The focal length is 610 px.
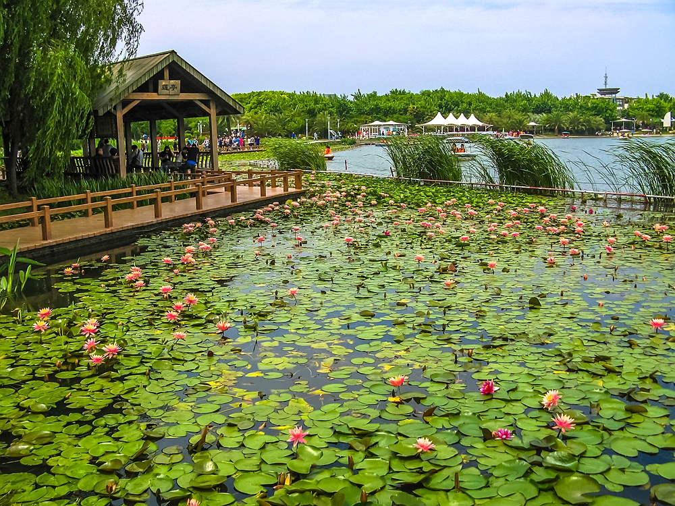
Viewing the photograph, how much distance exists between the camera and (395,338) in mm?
4473

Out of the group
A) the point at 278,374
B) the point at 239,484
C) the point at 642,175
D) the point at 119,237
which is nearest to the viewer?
the point at 239,484

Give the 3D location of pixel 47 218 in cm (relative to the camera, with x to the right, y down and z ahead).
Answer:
(-383, -45, 804)

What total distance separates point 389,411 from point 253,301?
2.44 m

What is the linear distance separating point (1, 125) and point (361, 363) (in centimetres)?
1027

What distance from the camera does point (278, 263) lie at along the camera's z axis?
7.13m

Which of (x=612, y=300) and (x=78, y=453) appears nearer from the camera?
(x=78, y=453)

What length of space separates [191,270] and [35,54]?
235 inches

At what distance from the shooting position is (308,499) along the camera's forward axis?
2.57 meters

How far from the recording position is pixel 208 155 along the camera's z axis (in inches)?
750

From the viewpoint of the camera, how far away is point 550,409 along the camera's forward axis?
10.8ft

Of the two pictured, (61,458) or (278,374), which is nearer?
(61,458)

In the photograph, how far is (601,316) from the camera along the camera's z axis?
16.2 feet

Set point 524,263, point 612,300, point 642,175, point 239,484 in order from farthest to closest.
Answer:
point 642,175 > point 524,263 > point 612,300 > point 239,484

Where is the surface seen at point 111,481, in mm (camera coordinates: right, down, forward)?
(-1008, 1020, 2717)

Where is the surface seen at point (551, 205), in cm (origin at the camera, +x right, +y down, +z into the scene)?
(416, -92, 1182)

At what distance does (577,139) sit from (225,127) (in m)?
44.3

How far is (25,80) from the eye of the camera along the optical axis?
10109 mm

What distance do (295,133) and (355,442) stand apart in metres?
70.5

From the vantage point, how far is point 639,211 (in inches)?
442

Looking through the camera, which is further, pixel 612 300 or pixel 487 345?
pixel 612 300

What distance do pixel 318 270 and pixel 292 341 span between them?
2.26m

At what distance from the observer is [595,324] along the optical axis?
15.0 ft
